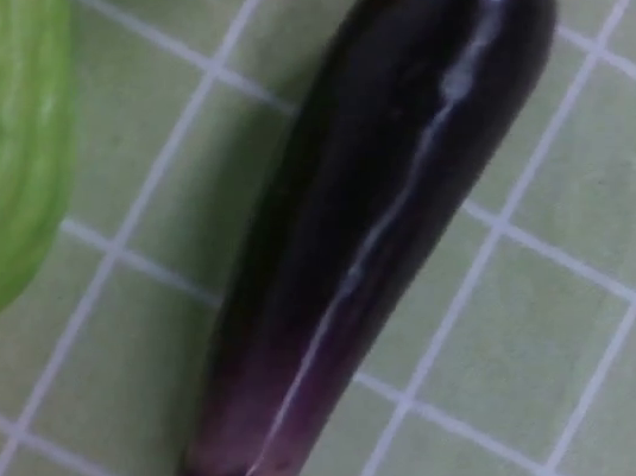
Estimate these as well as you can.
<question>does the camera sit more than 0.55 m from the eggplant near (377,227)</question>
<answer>No.</answer>
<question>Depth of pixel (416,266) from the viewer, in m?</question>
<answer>0.23 m.</answer>
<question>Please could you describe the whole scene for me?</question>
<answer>A glossy, dark purple eggplant lies diagonally across a green surface marked with pale grid lines. Part of a light green, ridged object shows at the left edge, and a soft shadow falls to the left of the eggplant.</answer>
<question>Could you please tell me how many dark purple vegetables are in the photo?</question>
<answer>There is one dark purple vegetable.</answer>
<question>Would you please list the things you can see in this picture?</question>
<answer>I can see an eggplant and part of a light green, ridged item on a green surface with pale grid lines.</answer>
